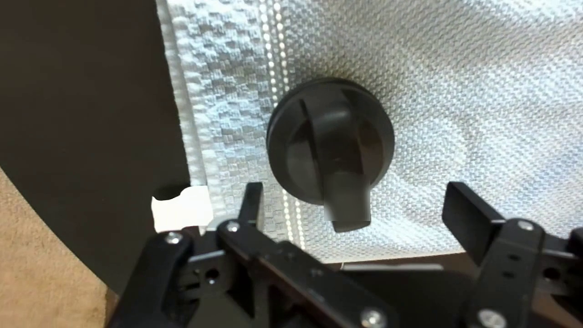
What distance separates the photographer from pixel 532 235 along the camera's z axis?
0.363 feet

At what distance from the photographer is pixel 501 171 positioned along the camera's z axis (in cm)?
24.9

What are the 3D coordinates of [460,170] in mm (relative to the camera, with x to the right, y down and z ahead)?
(123, 4, 247)

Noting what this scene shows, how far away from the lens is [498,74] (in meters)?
0.22

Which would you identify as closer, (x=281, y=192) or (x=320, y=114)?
(x=320, y=114)

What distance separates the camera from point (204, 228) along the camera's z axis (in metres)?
0.26

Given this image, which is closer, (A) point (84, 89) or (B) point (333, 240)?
(A) point (84, 89)

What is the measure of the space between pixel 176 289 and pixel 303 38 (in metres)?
0.16

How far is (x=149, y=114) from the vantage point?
0.22 metres

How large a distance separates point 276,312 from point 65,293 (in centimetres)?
152.3

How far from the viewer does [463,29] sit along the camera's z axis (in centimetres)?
20.7

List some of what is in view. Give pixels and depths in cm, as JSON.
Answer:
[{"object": "lid", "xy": [330, 141], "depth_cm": 17.0}]

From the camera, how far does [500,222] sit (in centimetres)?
12.5

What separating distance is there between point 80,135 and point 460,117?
0.848 feet

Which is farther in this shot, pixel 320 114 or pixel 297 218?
pixel 297 218

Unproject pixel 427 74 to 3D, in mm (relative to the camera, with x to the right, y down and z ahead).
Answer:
(87, -59, 217)

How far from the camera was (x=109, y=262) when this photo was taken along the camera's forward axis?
0.881 ft

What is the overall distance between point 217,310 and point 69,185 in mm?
157
